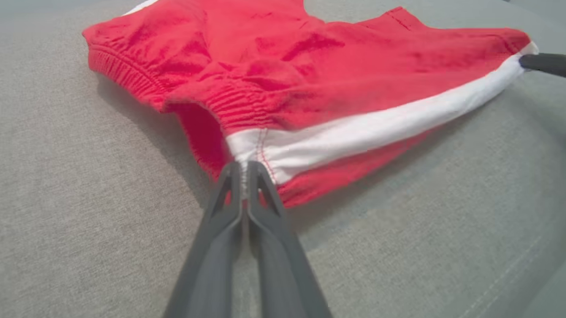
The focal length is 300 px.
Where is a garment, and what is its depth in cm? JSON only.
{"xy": [217, 39], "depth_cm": 26.9}
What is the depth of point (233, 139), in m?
0.112
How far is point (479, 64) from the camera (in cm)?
27.0
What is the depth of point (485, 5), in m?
0.472
